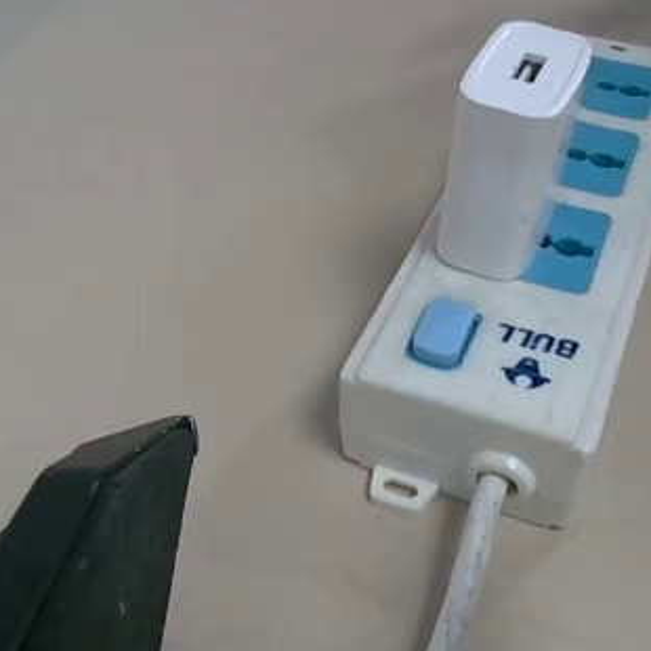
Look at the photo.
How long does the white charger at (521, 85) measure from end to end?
About 2.3 in, I think.
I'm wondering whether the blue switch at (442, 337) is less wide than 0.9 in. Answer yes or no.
yes
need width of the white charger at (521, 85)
Approximately 0.9 in.
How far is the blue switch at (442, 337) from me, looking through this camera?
7.1 in, roughly.
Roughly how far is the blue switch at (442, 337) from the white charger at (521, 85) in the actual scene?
2.2 in or so.
